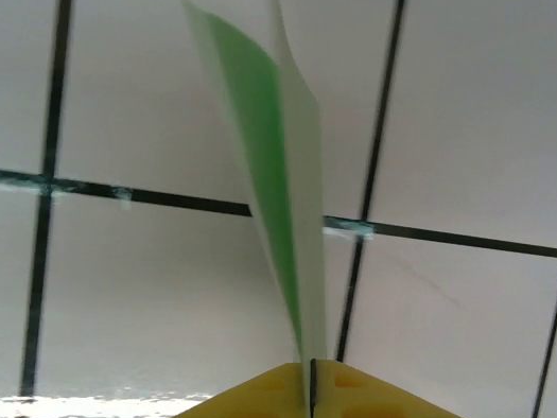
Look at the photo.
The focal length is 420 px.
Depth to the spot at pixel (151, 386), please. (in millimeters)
136 mm
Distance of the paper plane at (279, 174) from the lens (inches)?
5.3 in
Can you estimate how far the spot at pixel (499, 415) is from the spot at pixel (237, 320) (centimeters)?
12.5 cm
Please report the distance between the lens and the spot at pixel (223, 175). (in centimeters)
13.5 cm
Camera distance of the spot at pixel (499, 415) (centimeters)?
17.1 cm
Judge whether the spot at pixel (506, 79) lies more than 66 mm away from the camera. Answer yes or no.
yes
